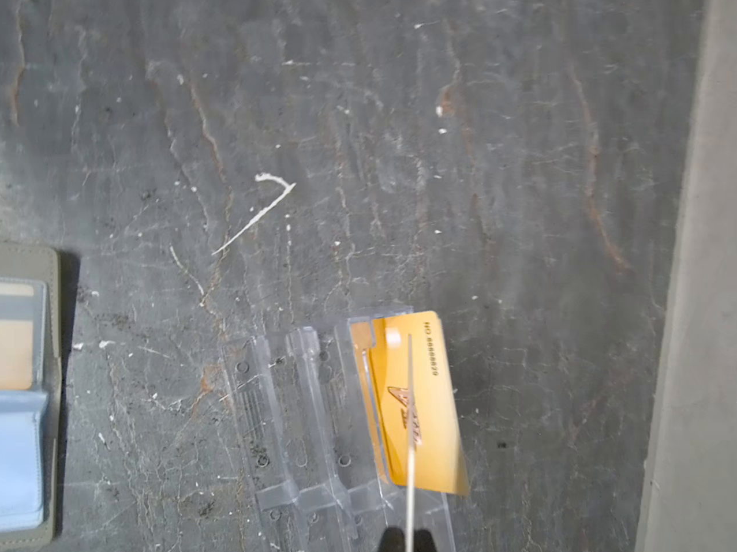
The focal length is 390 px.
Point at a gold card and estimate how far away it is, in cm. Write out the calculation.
Position in the image: (382, 335)
Endpoints: (394, 316), (424, 488)
Span in pixels = √((424 - 394)² + (488 - 316)²) = 175 px
Physical span ≈ 8.2 cm
Distance = focal length × physical span / span in pixels = 390 × 8.2 / 175 = 18.3 cm
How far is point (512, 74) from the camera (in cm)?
31.8
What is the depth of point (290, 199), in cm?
26.3
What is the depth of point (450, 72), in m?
0.299
